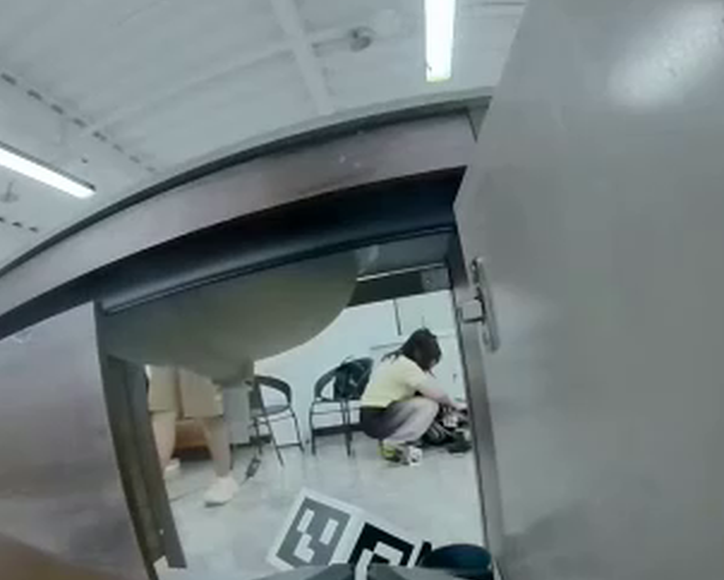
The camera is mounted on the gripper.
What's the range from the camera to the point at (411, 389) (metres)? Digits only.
2.136
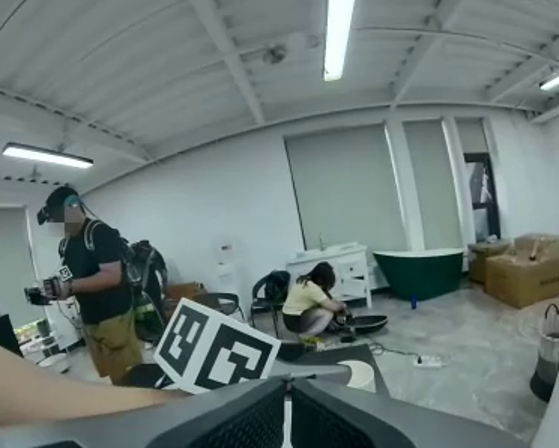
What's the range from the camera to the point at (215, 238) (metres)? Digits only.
3.373
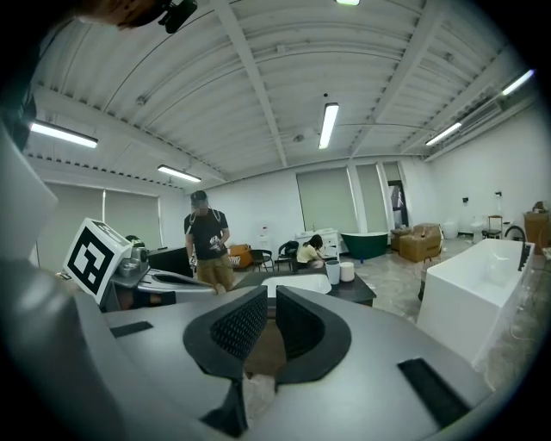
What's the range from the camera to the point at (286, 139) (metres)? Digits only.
2.534
